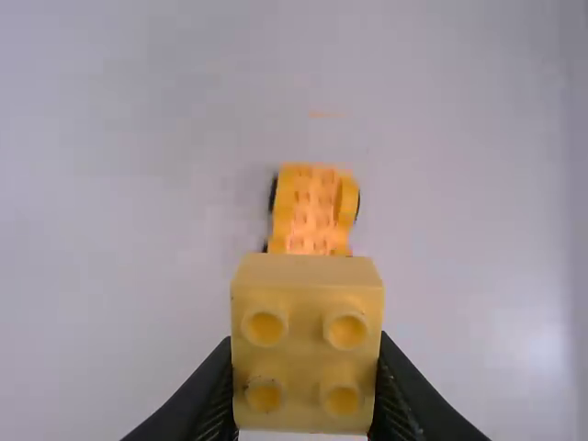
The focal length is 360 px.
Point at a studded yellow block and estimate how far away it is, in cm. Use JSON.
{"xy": [307, 311], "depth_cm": 7.8}
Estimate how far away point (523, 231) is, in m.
0.298
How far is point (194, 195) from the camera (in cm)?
26.3
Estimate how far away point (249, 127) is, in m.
0.278
